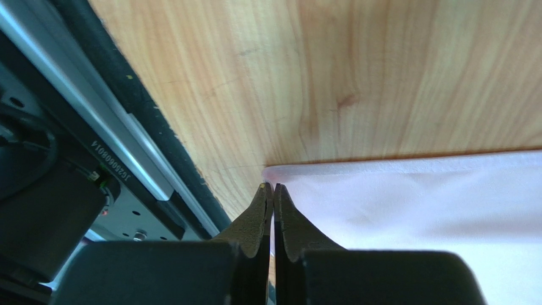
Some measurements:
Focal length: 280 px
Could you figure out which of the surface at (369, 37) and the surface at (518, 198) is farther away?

surface at (518, 198)

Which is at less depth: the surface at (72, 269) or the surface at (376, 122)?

surface at (72, 269)

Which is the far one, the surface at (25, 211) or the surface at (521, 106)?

surface at (25, 211)

